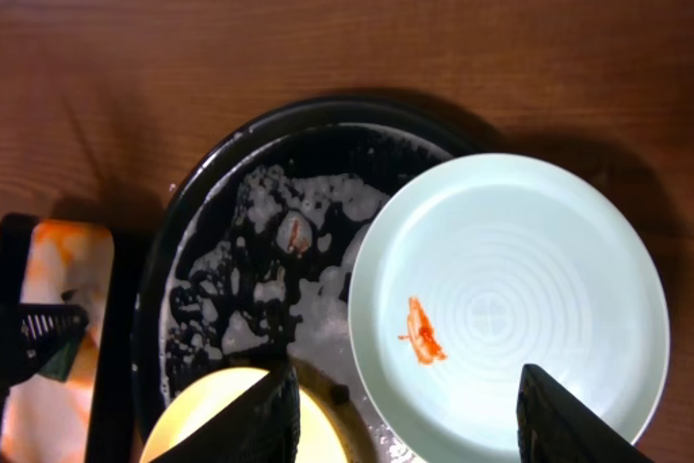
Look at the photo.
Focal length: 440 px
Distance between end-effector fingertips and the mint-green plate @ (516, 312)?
about 17.4 cm
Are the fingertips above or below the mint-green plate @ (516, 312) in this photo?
below
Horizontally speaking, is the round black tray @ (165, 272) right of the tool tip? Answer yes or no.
no
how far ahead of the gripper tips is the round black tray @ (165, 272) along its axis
about 26.4 cm
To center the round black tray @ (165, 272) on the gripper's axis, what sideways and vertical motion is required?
left: 21.0 cm, then down: 11.3 cm
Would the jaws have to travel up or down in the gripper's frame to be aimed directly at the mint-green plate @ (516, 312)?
down
